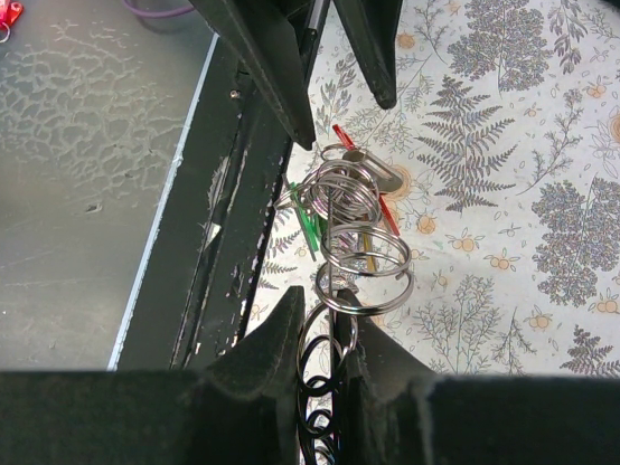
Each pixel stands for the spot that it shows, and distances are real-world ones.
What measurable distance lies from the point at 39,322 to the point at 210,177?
0.805 ft

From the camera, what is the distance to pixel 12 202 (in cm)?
53.7

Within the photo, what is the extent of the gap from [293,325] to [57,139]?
55.9cm

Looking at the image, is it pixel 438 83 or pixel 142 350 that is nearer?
pixel 142 350

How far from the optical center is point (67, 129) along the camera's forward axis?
55.6 cm

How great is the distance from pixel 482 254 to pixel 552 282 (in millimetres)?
65

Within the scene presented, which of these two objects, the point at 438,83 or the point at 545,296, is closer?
the point at 545,296

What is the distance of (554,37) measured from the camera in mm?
464

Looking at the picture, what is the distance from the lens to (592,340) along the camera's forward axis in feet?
1.210

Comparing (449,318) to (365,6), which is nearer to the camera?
(365,6)

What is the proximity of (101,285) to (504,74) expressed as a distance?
49.0 cm

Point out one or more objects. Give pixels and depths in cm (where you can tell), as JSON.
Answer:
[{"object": "keys", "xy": [347, 190], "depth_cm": 17.1}, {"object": "ring chain", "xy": [336, 330]}]

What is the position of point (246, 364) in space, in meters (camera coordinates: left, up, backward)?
(0.012, -0.025, -0.083)

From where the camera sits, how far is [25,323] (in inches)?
19.05

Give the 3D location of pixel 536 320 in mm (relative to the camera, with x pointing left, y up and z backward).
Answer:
(-203, -79, -383)

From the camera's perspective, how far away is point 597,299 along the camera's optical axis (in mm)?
378

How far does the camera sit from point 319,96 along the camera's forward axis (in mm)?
500

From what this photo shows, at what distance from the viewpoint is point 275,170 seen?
481 millimetres
